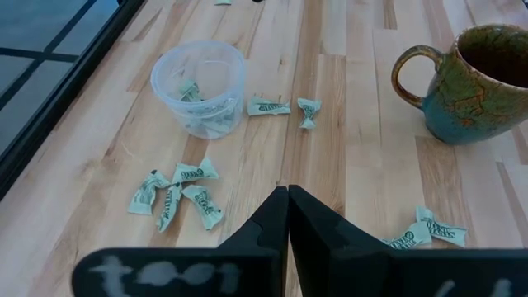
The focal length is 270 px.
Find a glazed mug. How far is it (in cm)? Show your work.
Location: (473, 106)
Edge pixels: (454, 41), (486, 138)
Apparent span = √((486 - 454)² + (138 - 41)²) = 102 px
Physical span ≈ 10.9 cm
Depth = focal length · physical span / apparent span = 270 · 10.9 / 102 = 28.9 cm
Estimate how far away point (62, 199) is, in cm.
31.0
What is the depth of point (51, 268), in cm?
27.1
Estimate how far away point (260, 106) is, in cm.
36.6
